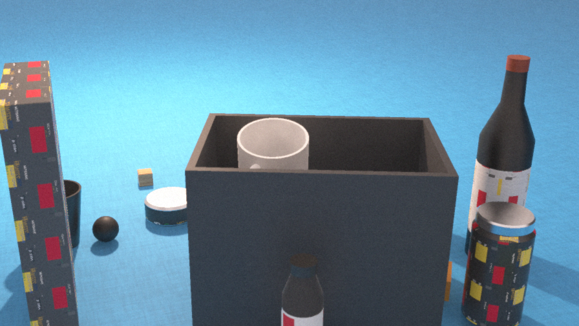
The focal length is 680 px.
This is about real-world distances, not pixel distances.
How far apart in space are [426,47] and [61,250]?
176.1 centimetres

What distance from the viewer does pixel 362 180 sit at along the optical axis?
0.742 meters

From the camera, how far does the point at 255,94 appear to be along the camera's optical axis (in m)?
1.773

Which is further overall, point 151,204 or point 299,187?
point 151,204

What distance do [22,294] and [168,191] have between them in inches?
11.82

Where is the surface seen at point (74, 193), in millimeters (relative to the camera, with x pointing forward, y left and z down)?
(1029, 327, 46)

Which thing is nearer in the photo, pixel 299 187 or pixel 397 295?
pixel 299 187

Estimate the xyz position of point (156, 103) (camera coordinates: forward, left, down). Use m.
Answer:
(1.684, 0.332, -0.147)

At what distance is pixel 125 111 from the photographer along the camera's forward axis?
1.625 m

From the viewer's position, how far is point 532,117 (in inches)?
64.00

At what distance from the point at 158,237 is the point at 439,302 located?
46.2cm

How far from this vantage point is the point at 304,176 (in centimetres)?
74.2

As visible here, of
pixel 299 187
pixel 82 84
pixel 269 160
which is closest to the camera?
pixel 299 187

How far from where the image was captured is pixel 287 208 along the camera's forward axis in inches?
29.84

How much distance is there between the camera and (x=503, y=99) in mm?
924

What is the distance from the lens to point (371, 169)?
943 mm

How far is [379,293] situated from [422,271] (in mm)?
57
